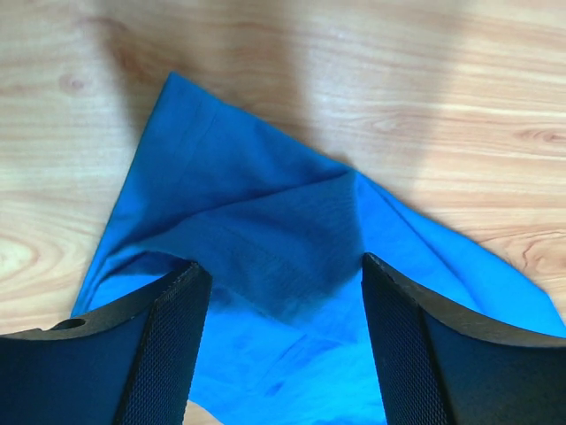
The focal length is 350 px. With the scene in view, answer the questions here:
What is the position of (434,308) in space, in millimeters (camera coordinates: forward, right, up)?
(88, 37, -24)

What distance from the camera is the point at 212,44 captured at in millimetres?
114

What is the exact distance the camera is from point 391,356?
10.7 centimetres

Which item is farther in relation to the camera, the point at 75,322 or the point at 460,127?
the point at 460,127

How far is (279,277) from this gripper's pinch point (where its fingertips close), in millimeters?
8

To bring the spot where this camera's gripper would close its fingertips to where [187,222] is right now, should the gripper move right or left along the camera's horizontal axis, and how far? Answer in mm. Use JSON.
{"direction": "left", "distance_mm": 42}

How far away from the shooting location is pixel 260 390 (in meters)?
0.23

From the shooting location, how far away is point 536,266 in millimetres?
223

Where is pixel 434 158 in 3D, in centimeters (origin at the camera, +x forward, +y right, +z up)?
(15.8, 6.7, 2.6)

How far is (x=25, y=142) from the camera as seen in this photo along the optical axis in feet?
0.40

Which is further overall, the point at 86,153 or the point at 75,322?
the point at 86,153

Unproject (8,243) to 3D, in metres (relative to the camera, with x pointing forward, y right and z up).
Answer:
(0.144, -0.118, -0.012)

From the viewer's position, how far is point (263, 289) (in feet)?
0.50

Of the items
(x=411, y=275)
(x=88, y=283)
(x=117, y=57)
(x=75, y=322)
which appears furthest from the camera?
(x=411, y=275)

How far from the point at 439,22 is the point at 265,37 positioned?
6.3 centimetres

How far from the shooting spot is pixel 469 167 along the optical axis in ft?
0.54

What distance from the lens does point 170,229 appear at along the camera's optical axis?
0.15 meters

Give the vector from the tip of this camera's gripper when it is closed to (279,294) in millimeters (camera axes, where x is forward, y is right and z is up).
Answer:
(5, -3, -15)

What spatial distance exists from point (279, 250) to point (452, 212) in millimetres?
96

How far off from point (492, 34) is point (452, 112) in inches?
1.20

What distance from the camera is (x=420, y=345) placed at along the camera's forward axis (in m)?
0.08

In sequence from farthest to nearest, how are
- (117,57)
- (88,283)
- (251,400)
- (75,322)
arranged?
(251,400) → (88,283) → (117,57) → (75,322)

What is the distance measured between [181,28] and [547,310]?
0.980ft

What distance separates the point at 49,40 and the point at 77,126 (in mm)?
28

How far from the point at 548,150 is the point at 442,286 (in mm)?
88

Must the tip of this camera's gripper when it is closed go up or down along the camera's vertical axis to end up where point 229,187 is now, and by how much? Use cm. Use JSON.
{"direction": "up", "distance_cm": 3.2}

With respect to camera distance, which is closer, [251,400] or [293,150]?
[293,150]
